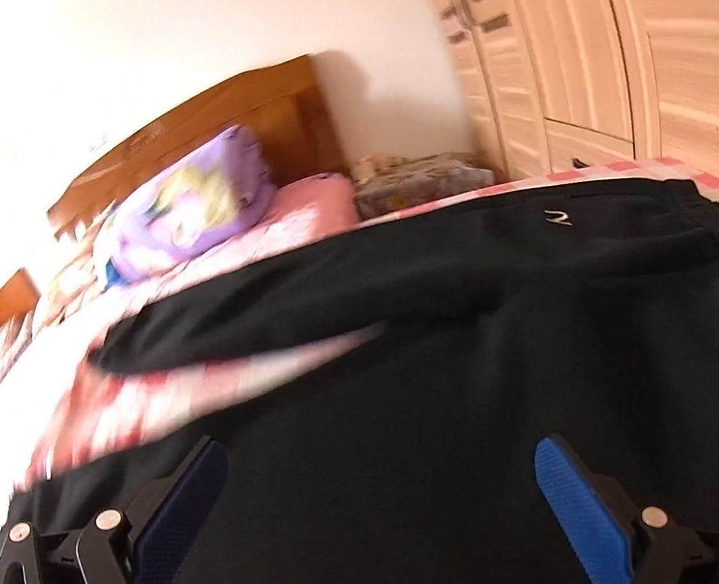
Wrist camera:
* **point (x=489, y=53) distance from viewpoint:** 1.1 meters.
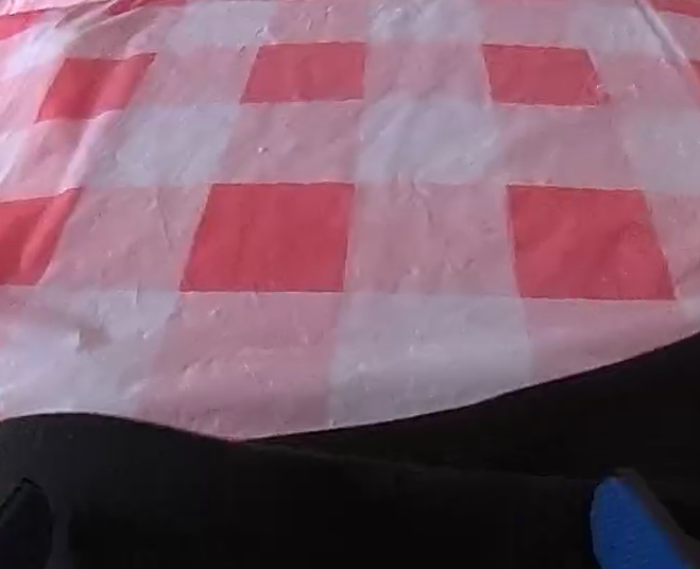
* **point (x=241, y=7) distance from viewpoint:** 0.4 meters.
